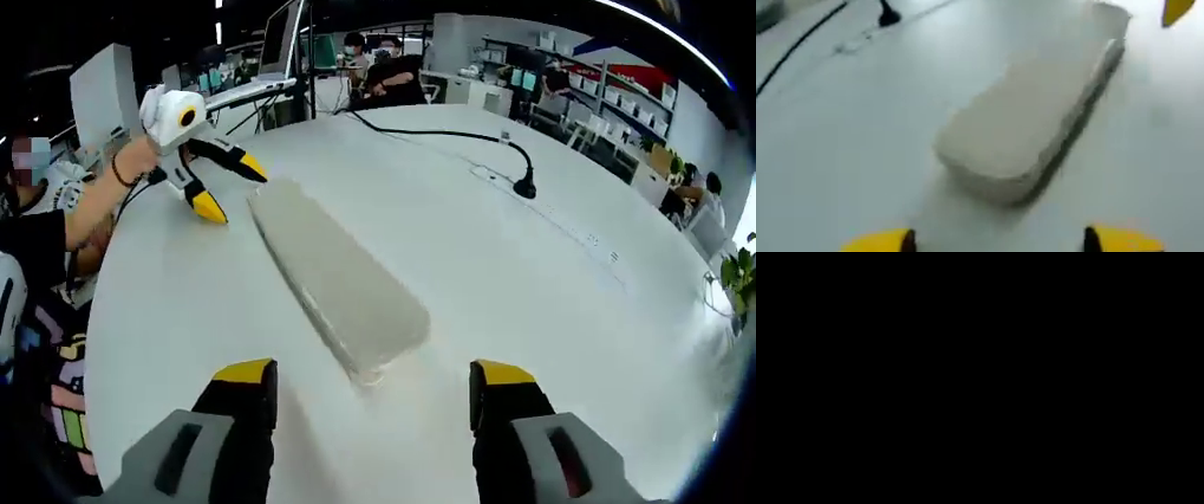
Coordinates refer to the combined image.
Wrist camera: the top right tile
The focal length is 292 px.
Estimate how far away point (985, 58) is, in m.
0.28
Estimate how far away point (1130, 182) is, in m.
0.14
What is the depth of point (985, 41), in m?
0.31
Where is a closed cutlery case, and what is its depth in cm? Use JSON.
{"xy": [1035, 107], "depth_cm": 16.0}
